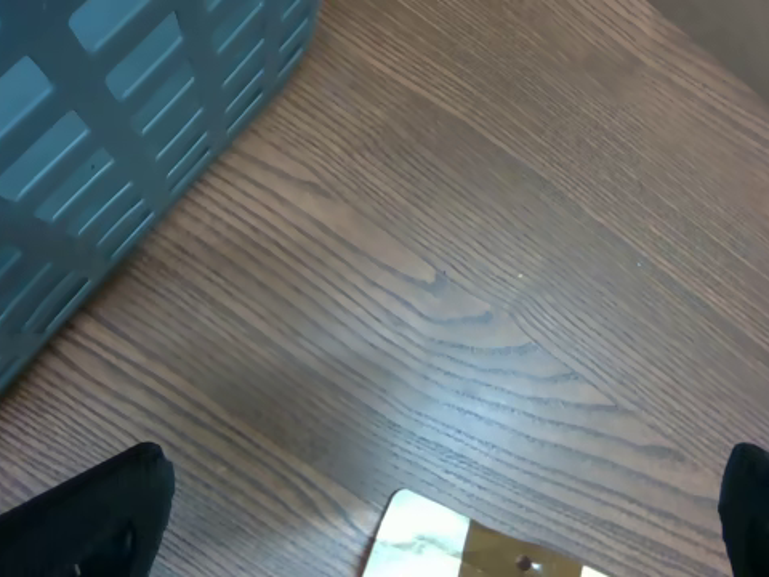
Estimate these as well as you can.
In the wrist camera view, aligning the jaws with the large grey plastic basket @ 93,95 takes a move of 3.4 inches left and 2.3 inches up.
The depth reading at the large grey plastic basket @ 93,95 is 5.1 inches.
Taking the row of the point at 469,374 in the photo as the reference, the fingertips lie below it.
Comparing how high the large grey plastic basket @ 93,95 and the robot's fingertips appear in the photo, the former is higher.
